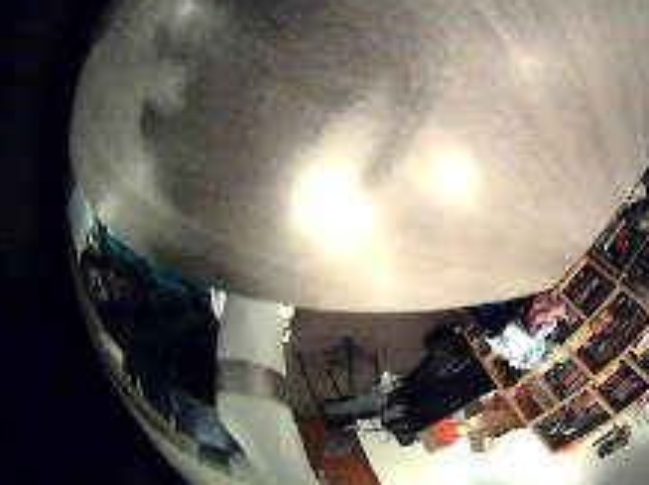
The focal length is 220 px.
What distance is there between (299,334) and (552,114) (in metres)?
1.882

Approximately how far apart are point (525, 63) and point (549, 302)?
146.1cm

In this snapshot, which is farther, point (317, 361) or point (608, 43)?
point (317, 361)

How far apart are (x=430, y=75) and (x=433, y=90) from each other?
1.1 centimetres

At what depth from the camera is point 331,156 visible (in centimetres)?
15.9

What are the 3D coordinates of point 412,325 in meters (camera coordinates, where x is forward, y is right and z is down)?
(1.801, 0.648, 0.716)

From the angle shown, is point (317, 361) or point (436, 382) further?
point (436, 382)

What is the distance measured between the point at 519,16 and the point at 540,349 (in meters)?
1.513

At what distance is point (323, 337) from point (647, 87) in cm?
207.3

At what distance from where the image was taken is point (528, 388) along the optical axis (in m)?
1.306

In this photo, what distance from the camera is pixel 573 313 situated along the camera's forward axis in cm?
101.7

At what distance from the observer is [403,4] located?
88mm

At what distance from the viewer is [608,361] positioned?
71.5 cm

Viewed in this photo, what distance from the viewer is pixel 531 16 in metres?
0.061

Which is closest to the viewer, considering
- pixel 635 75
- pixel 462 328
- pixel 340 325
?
pixel 635 75

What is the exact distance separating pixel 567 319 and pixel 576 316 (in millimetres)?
87

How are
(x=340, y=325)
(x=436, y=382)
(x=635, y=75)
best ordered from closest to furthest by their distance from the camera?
(x=635, y=75) < (x=340, y=325) < (x=436, y=382)

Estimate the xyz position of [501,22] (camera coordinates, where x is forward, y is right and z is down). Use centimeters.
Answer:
(7.4, 9.9, -15.8)

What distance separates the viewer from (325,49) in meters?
0.115

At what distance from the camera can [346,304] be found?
0.268 meters

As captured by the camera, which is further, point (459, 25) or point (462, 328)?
point (462, 328)

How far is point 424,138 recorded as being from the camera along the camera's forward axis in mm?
144

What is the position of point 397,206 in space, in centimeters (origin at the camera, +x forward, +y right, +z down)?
(18.4, 5.9, -2.9)
